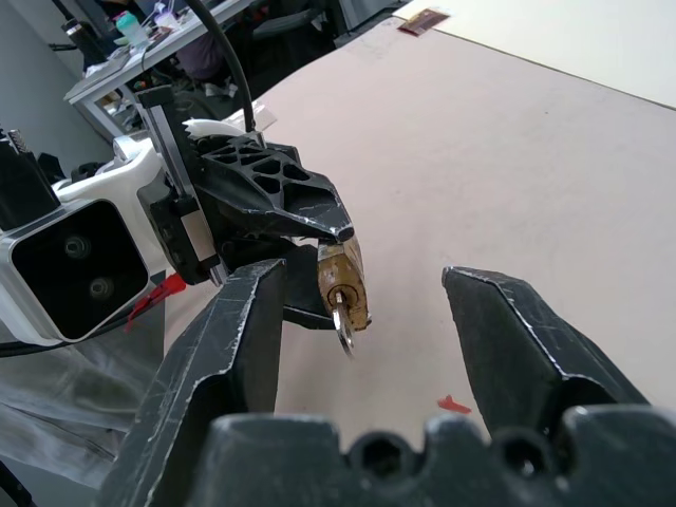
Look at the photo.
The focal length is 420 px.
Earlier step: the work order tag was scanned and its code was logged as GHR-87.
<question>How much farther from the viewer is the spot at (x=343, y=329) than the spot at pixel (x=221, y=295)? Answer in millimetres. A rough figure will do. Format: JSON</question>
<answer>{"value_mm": 43}</answer>
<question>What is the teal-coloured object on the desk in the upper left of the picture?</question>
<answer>A bottle or similar drink container</answer>
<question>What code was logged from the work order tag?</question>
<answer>The logged work order code was GHR-87.</answer>
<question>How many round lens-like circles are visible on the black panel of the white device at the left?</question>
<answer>There are two round lens-like circles on the panel.</answer>
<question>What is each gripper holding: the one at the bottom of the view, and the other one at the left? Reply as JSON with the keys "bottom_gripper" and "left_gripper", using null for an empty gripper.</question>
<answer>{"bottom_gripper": null, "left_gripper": "brass-coloured block with a silver metal piece sticking out"}</answer>
